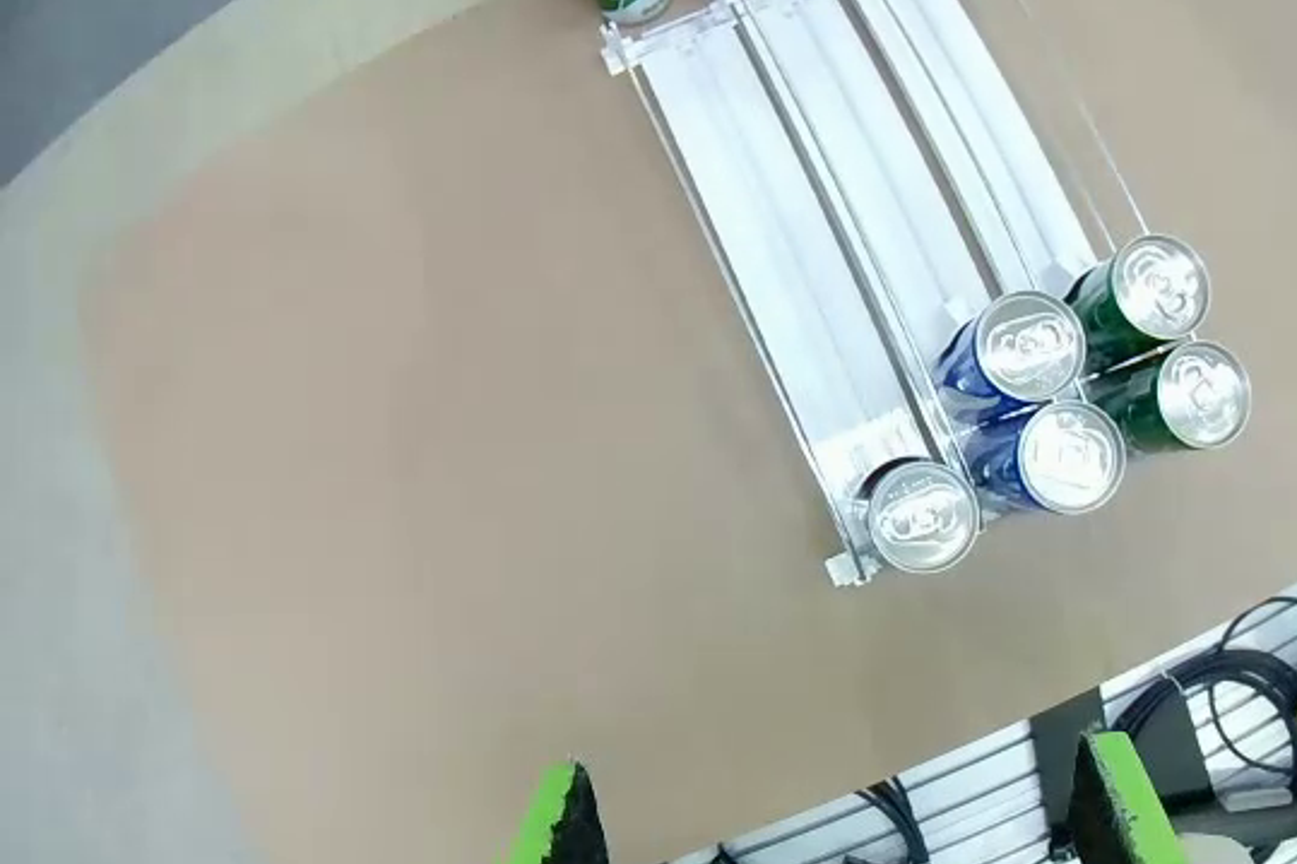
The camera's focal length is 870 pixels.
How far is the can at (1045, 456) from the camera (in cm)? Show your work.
Real size ≈ 4.7 cm
Endpoints: (1045, 405), (1045, 509)
Size in the image = 509 - 405 = 104 px
Distance = focal length · real size / size in the image = 870 · 4.7 / 104 = 39.3 cm
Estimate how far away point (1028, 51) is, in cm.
50.5
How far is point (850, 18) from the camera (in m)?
0.503
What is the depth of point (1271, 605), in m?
0.662
